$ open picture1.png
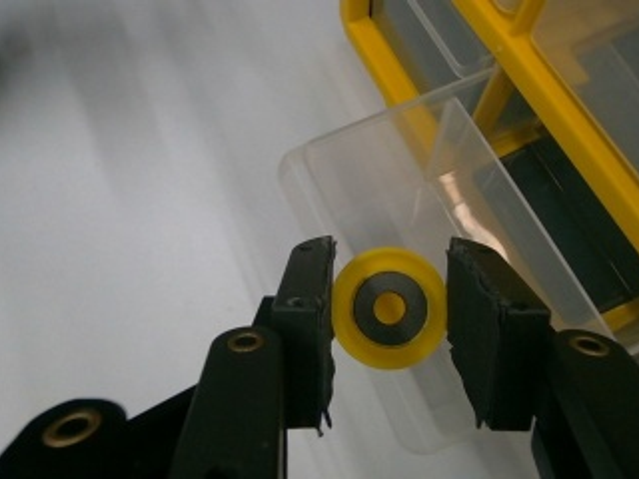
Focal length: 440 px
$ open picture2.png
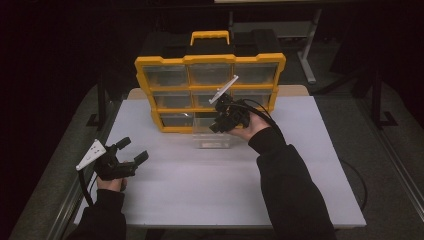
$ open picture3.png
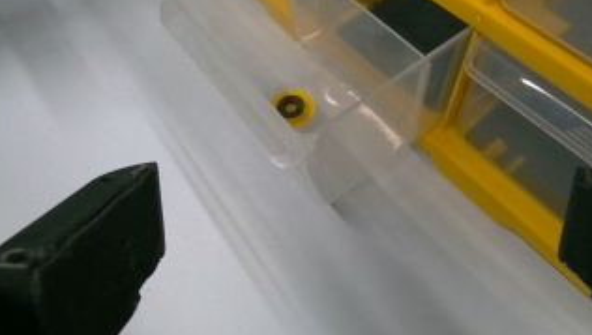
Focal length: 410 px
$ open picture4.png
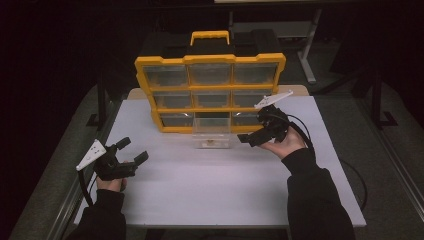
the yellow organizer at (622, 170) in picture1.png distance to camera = 14.1 cm
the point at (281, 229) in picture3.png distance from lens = 25.2 cm
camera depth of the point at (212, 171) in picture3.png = 27.8 cm
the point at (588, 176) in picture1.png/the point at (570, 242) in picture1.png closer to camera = The point at (588, 176) in picture1.png
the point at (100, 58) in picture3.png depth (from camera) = 34.2 cm
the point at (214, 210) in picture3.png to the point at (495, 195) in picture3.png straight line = 16.9 cm
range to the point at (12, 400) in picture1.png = 24.7 cm
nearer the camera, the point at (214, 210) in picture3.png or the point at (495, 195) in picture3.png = The point at (495, 195) in picture3.png
